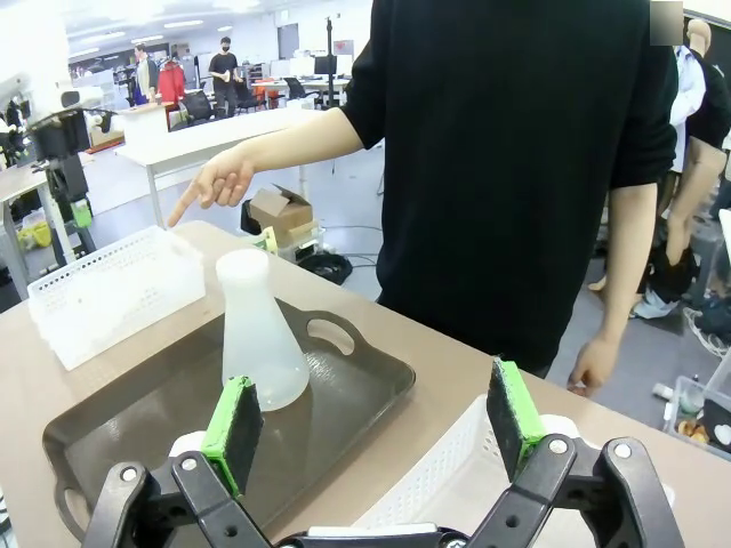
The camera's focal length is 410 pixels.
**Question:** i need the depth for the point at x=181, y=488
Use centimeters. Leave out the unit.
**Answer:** 8

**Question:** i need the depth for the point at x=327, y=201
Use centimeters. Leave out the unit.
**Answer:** 336

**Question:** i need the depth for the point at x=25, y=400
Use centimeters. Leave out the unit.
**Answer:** 43

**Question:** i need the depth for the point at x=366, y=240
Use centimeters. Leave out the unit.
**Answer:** 275

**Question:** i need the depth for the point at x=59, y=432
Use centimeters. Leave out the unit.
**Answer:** 38

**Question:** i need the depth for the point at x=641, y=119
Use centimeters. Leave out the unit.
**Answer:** 38

